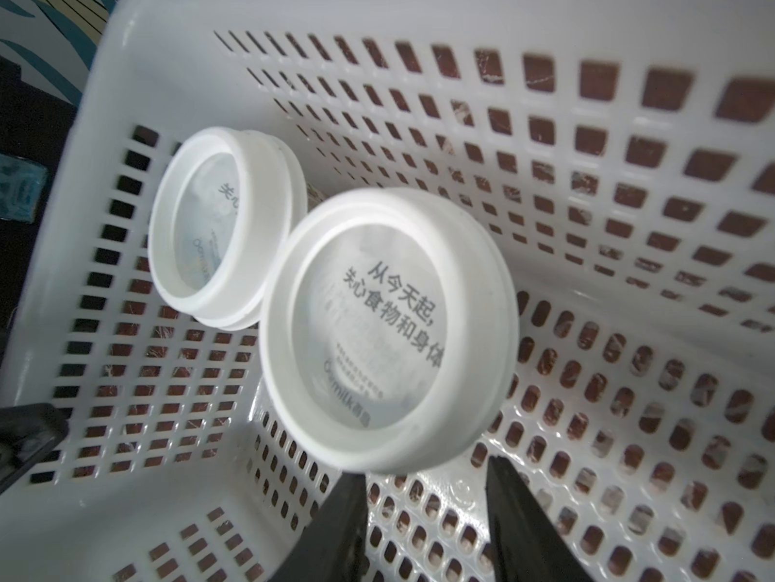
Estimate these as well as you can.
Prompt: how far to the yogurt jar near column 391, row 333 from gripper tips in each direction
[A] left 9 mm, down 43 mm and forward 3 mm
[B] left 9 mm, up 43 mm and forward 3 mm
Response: B

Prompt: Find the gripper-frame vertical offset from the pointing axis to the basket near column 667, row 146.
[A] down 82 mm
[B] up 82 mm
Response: B

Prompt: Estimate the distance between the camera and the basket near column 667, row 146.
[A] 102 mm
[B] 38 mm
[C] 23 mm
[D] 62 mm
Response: D

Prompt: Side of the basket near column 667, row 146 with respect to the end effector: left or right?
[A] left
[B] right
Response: B

